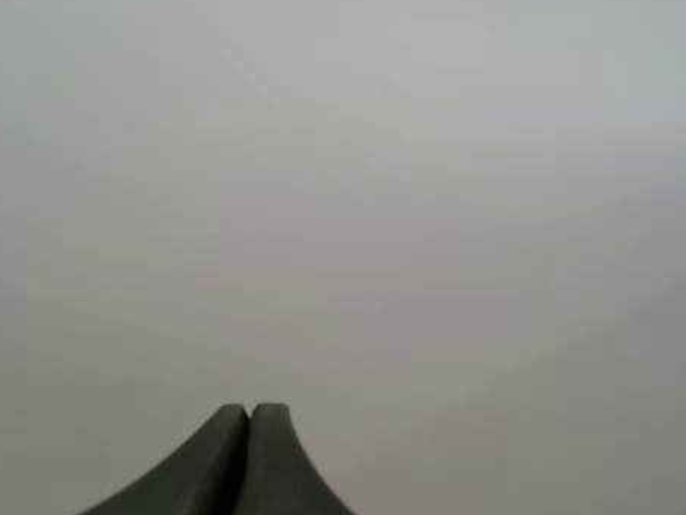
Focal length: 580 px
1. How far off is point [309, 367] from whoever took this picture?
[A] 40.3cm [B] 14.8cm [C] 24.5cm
[A] 40.3cm
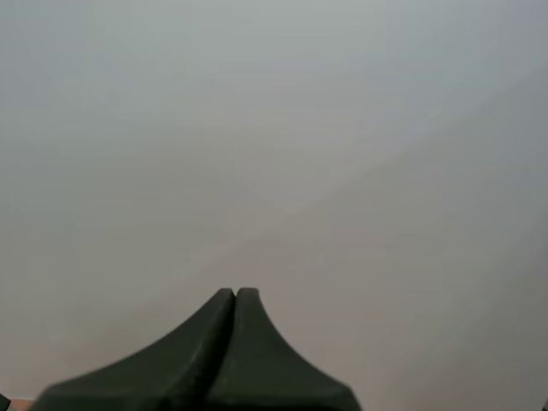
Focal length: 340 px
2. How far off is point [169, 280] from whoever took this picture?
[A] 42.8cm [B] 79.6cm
[A] 42.8cm
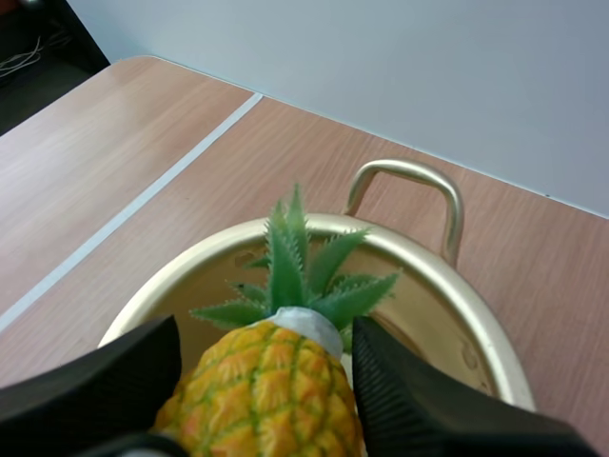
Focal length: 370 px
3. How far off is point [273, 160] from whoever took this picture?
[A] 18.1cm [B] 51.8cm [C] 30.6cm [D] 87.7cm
[C] 30.6cm
